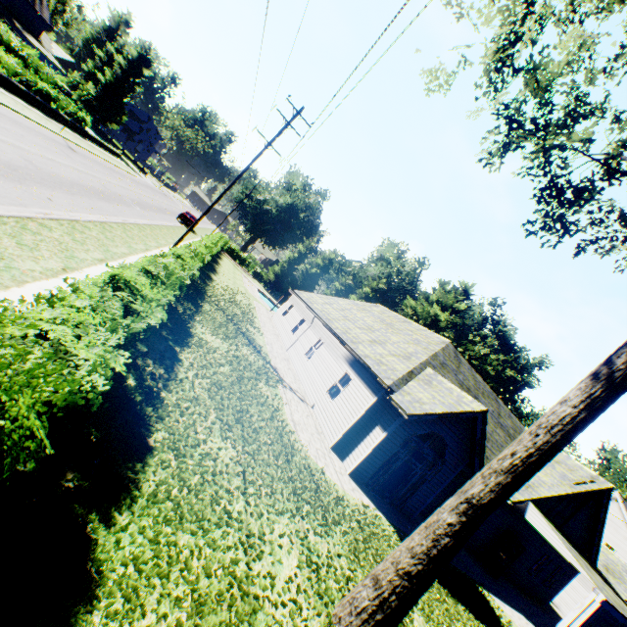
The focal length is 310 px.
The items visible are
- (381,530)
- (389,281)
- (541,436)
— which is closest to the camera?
(541,436)

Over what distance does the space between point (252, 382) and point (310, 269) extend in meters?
45.3

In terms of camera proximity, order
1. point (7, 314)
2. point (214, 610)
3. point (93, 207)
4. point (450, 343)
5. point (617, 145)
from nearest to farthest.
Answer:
point (7, 314)
point (214, 610)
point (617, 145)
point (93, 207)
point (450, 343)

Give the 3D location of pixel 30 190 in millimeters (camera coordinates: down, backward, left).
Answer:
(-4146, -10570, 9530)

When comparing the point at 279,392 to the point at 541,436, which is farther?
the point at 279,392

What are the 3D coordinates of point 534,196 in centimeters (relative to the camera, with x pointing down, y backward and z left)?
(-337, -903, -636)

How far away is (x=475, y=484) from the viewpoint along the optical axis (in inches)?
209

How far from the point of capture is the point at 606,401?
16.1 feet

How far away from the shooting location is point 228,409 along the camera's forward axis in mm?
8664

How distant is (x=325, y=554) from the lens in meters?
6.75

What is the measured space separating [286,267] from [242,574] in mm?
51420

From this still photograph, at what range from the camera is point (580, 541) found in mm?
18797

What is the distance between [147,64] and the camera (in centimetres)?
4991

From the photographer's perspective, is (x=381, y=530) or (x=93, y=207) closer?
(x=381, y=530)

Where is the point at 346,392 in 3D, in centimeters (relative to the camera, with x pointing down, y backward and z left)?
(360, -1433, -150)

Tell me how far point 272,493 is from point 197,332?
6.56 metres

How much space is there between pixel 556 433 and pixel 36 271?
34.4ft

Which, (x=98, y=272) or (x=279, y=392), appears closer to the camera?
(x=98, y=272)

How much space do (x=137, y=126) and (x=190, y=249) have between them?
246 ft

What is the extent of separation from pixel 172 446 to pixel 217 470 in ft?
3.63

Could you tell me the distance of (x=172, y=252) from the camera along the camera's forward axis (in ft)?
35.2

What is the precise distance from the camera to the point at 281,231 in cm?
7269

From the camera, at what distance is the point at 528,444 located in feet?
16.8
